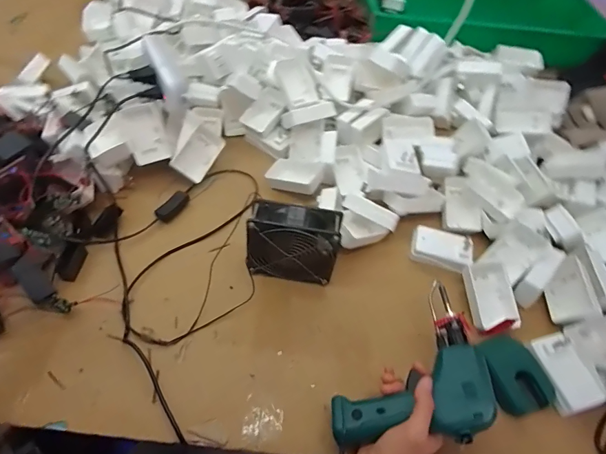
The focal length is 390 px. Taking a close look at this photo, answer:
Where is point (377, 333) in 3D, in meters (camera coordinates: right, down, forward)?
(0.098, 0.141, 0.513)

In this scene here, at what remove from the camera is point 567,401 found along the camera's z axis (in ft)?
1.536

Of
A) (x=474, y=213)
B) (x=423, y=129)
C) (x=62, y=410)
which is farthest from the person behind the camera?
(x=423, y=129)

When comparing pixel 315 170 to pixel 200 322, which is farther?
pixel 315 170

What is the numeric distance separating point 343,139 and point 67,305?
1.621 feet

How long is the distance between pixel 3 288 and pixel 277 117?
49.0cm

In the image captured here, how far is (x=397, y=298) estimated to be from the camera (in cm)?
54.9

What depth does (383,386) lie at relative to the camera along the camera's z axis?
432mm

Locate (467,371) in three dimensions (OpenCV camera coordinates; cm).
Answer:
(17.7, 15.6, 42.1)

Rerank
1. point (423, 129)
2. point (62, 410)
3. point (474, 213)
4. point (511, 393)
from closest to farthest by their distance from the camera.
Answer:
1. point (62, 410)
2. point (511, 393)
3. point (474, 213)
4. point (423, 129)

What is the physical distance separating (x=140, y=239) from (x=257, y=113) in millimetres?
310

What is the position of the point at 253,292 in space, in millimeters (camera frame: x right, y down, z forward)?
(-70, 92, 538)

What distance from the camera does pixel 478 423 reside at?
1.245ft

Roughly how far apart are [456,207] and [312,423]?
0.412 meters

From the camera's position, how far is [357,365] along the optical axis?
489 millimetres

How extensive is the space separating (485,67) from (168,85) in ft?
1.951

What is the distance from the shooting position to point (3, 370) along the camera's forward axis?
0.447 meters

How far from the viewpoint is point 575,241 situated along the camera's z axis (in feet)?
1.898

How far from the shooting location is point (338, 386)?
0.476 meters

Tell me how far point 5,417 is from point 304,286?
1.253 feet

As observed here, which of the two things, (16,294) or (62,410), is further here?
(16,294)

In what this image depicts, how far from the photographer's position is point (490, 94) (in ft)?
2.525

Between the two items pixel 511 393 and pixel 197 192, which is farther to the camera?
pixel 197 192
